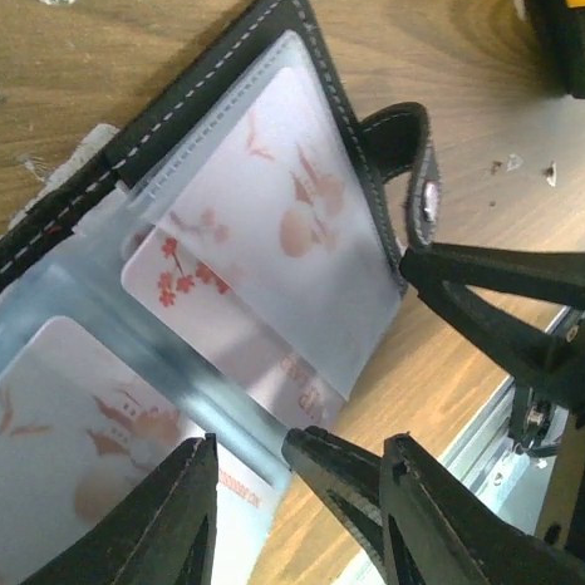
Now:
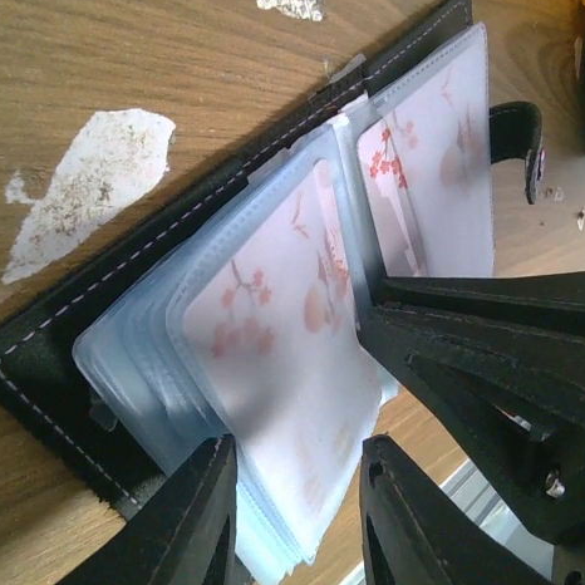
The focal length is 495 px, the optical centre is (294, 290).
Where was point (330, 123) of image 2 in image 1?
[51, 253]
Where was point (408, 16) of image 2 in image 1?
[189, 41]
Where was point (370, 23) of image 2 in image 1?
[108, 75]
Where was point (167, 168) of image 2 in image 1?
out of view
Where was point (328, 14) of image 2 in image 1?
[5, 93]
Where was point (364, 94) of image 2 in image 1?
[117, 189]
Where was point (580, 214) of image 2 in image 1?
[550, 170]
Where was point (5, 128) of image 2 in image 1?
out of view
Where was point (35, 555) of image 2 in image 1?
out of view
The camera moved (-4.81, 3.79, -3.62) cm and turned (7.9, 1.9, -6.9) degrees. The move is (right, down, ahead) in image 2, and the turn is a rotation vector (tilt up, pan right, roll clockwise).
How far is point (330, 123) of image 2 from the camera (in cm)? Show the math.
Match in image 1: (51, 253)
Lens distortion: small
Without the rotation = (51, 253) rotated by (-7.9, -1.9, 6.9) degrees = (34, 291)
Shift in x = 34 − 330 = -296 px
Pixels from centre = 34 − 294 = -260 px
Depth = (focal length × move right − pixels from centre × move ahead) ÷ shift = (495 × (-4.81) − (-260) × (-3.62)) ÷ (-296) = (-2380.95 − 941.2) ÷ (-296) = -3322.15 ÷ (-296) = 11.2 cm
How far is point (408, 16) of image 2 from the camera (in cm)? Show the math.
Match in image 1: (189, 41)
Lens distortion: small
Without the rotation = (189, 41) rotated by (-7.9, -1.9, 6.9) degrees = (204, 109)
Shift in x = 204 − 408 = -204 px
Pixels from centre = 204 − 294 = -90 px
Depth = (focal length × move right − pixels from centre × move ahead) ÷ shift = (495 × (-4.81) − (-90) × (-3.62)) ÷ (-204) = (-2380.95 − 325.8) ÷ (-204) = -2706.75 ÷ (-204) = 13.3 cm
